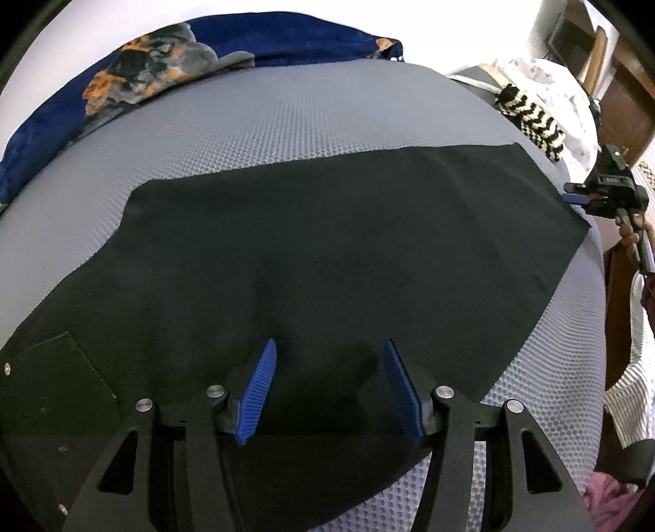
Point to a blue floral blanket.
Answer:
(164, 68)

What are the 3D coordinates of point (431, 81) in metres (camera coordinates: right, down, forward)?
(0.219, -0.418, 0.385)

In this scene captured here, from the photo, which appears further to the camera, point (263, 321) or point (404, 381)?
point (263, 321)

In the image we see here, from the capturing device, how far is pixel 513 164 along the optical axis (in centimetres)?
27.2

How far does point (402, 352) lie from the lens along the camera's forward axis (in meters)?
0.101

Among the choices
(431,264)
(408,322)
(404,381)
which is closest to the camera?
(404,381)

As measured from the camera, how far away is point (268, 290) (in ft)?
0.456

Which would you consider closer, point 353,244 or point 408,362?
point 408,362

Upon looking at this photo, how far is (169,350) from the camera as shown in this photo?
0.115 metres

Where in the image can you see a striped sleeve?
[631,388]

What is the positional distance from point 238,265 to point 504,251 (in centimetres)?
21.4

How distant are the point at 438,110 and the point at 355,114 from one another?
165mm

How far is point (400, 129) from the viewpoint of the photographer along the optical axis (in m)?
0.253

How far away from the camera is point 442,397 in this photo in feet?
0.232

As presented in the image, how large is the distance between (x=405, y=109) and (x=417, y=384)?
347mm

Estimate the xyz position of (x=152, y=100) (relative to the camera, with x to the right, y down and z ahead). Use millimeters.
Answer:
(-272, -271, 243)

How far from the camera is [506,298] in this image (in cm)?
15.9

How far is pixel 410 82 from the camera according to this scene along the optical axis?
34.8cm

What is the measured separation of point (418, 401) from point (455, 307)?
0.097 metres
